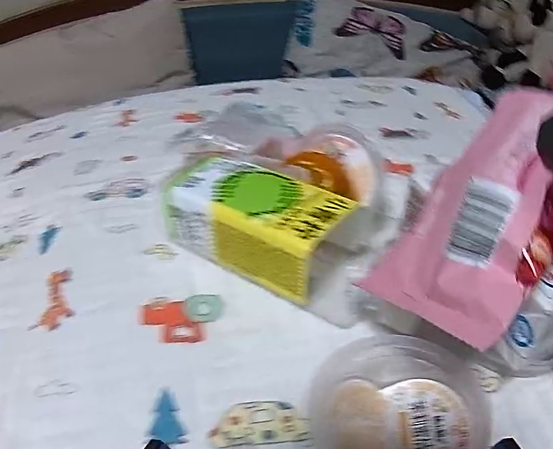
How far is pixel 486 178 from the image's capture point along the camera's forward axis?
0.150 m

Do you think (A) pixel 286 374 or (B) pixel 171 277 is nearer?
(A) pixel 286 374

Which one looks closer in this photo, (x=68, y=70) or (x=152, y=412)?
(x=152, y=412)

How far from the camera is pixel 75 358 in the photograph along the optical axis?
7.72 inches

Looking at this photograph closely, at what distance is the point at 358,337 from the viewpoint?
0.204 m

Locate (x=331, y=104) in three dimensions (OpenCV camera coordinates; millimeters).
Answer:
(59, -140, 476)

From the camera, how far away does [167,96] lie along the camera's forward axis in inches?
20.32

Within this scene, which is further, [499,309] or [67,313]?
[67,313]

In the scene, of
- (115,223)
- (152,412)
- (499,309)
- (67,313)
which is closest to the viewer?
(499,309)

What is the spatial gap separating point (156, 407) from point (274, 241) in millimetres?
94

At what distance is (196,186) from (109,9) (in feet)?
4.552

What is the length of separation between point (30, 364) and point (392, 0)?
164.8 cm

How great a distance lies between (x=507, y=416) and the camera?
161mm

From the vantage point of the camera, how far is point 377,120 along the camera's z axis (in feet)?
1.441

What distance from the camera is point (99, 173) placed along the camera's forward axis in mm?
356

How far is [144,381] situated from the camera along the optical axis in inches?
7.27

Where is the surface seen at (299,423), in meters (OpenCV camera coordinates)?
(0.009, 0.083, 0.165)

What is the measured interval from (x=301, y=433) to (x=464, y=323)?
8.2cm

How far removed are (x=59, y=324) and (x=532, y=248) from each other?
235 mm

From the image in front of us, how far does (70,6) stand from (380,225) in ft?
4.839

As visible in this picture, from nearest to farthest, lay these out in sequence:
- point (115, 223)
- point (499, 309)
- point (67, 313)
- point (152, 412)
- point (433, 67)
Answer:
1. point (499, 309)
2. point (152, 412)
3. point (67, 313)
4. point (115, 223)
5. point (433, 67)

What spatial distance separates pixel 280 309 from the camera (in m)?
0.219

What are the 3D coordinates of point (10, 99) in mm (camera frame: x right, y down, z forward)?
(-705, -376, 947)
